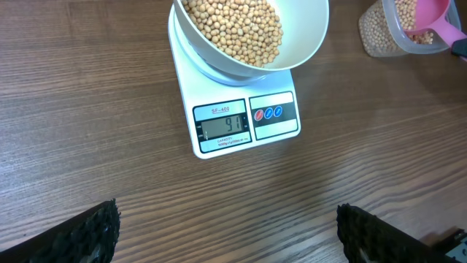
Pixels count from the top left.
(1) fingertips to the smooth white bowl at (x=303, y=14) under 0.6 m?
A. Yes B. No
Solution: A
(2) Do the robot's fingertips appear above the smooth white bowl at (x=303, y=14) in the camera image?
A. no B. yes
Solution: A
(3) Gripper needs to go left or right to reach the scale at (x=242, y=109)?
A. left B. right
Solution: B
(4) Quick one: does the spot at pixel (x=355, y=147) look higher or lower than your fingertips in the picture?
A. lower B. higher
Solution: B
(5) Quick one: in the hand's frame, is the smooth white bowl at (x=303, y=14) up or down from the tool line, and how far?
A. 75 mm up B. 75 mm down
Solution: A
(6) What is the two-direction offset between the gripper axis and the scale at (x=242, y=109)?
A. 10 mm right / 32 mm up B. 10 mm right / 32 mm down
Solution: B
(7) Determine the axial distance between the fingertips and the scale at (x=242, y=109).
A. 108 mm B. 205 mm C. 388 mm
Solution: B
